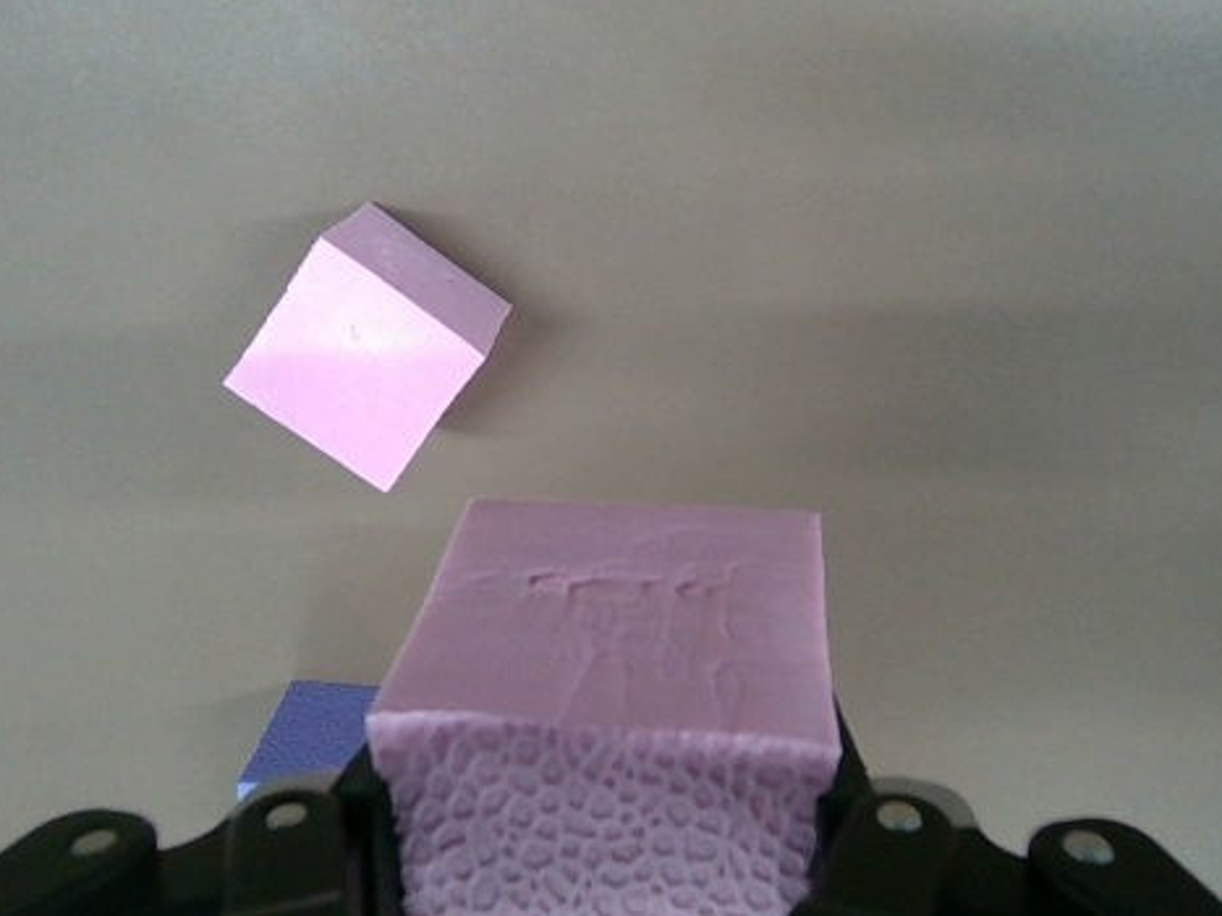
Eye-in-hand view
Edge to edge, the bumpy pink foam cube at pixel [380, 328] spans 6.0 cm.
